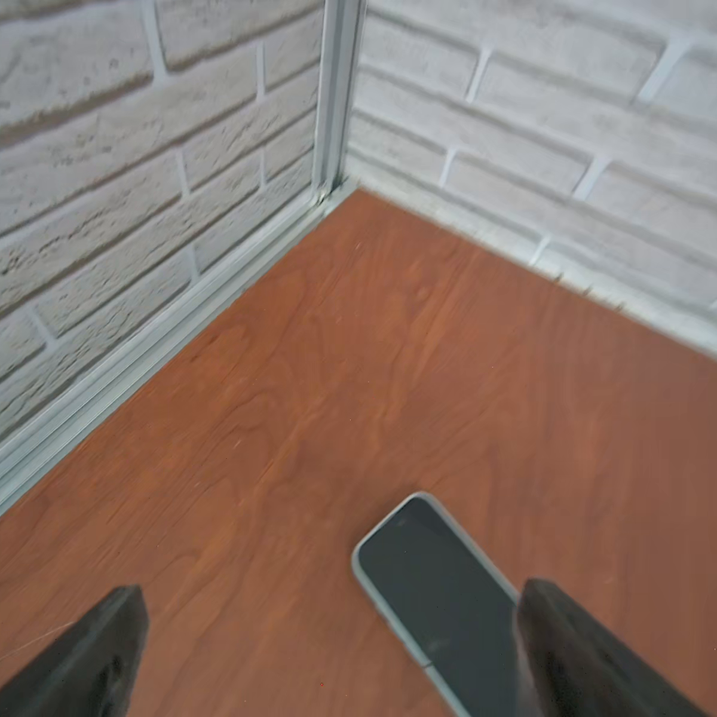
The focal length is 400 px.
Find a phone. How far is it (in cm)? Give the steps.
Location: (442, 596)
Edge pixels: (406, 648), (502, 576)
Size in pixels = sqrt((502 - 406)**2 + (648 - 576)**2) = 120 px
Physical size ~ 7.9 cm
Distance = focal length * physical size / size in pixels = 400 * 7.9 / 120 = 26.3 cm
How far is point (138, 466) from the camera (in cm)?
28.8
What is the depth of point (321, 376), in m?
0.349
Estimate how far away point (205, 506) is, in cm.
27.7
